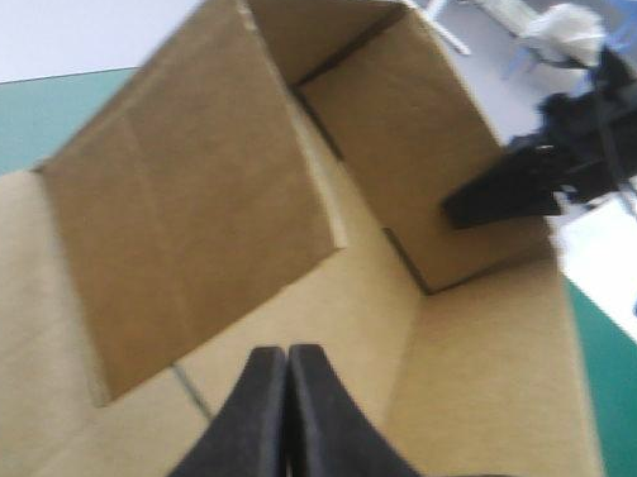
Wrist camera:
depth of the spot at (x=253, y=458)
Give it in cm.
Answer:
7.9 cm
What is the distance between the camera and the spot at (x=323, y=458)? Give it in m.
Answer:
0.079 m
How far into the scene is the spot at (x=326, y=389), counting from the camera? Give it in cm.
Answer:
9.7 cm
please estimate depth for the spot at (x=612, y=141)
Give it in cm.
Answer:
43.4 cm
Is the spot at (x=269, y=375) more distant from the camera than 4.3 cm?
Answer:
yes
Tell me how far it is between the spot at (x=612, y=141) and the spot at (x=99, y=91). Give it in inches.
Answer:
19.6 in
